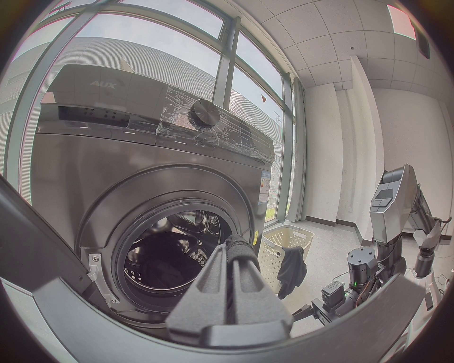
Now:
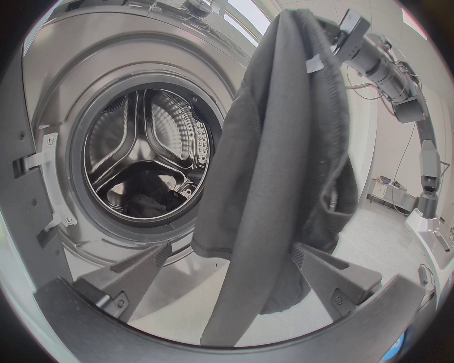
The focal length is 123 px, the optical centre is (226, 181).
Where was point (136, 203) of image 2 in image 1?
[155, 268]
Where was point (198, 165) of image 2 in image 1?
[209, 230]
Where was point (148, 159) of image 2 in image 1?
[166, 228]
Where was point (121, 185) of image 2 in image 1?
[141, 248]
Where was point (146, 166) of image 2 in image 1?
[163, 235]
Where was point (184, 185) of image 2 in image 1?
[196, 246]
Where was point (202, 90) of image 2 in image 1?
[213, 206]
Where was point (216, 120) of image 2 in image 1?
[226, 223]
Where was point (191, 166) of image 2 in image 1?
[204, 230]
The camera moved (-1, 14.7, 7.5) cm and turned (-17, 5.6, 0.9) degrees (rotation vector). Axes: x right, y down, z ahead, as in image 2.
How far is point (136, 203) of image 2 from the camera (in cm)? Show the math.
In image 1: (155, 268)
Lens distortion: too large to triangulate
Depth ≈ 34.7 cm
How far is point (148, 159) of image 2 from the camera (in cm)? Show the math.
In image 1: (166, 228)
Lens distortion: too large to triangulate
Depth ≈ 40.6 cm
